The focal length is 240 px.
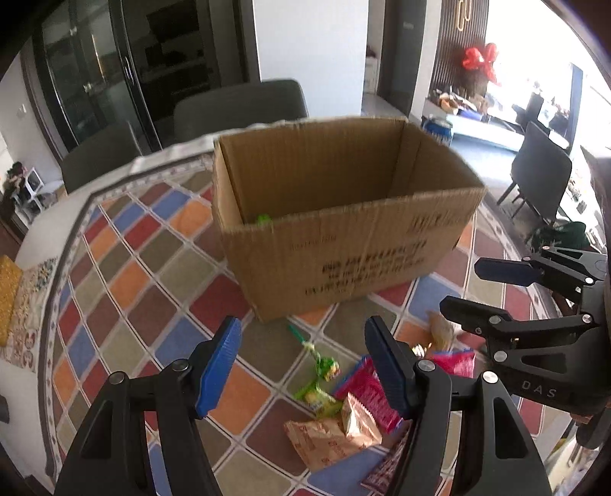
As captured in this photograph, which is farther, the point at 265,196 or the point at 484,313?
the point at 265,196

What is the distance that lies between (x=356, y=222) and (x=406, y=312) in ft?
0.549

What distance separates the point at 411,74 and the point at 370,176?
2.876 meters

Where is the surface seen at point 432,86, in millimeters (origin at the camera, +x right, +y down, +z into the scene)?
(1340, -1790, 1644)

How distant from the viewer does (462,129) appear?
1683 mm

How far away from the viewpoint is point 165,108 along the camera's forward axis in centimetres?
231.0

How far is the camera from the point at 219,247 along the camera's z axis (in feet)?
1.050

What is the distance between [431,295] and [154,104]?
363.2cm

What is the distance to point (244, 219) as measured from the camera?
0.309 m

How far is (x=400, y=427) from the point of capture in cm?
18.5

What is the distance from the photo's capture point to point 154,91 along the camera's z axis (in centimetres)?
204.2

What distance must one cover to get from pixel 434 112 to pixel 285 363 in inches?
99.31

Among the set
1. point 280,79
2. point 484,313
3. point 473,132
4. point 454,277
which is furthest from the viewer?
point 473,132

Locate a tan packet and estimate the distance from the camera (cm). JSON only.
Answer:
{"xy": [325, 438], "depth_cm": 16.0}

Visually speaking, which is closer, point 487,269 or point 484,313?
point 484,313

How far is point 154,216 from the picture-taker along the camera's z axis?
0.367 metres

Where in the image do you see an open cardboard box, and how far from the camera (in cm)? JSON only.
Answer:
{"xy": [343, 248], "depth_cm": 17.1}

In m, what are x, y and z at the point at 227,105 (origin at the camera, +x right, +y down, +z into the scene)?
(-0.203, -0.418, 0.512)

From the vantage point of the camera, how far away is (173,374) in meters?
0.067

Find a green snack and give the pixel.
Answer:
(264, 219)
